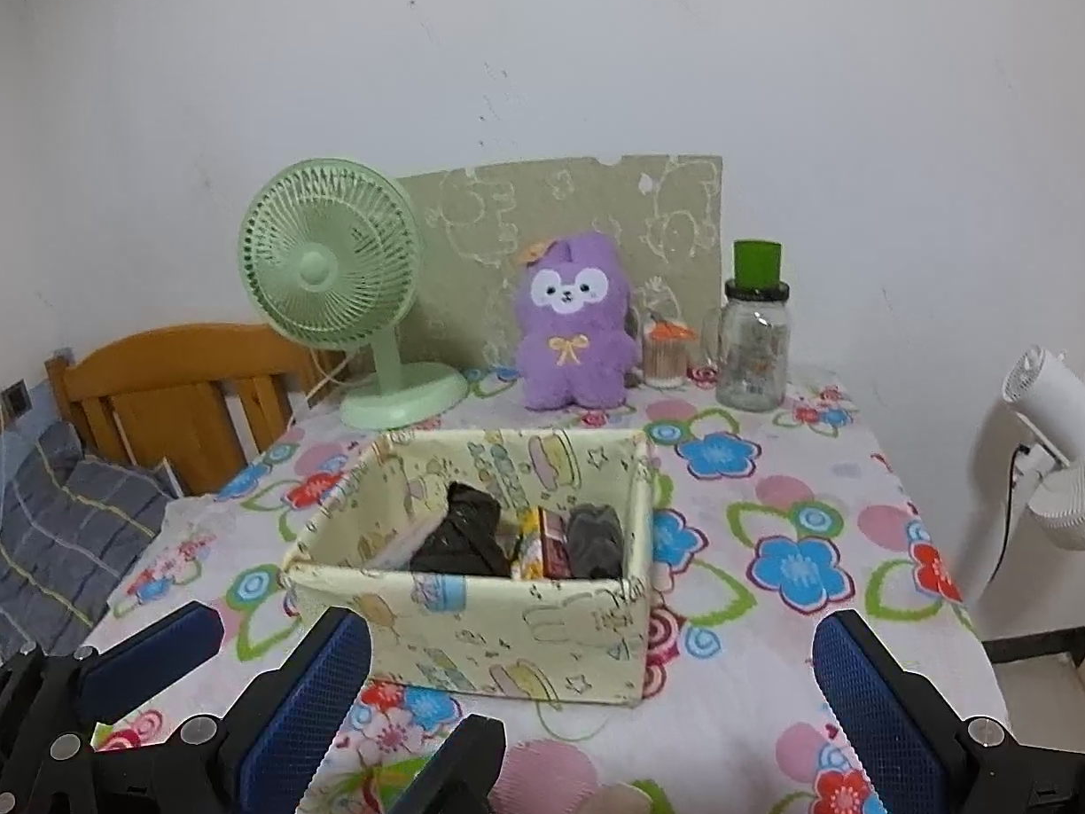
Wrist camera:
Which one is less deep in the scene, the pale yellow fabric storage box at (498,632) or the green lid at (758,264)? pale yellow fabric storage box
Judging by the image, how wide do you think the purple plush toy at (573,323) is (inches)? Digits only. 4.9
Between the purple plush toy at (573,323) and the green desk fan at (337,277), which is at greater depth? purple plush toy
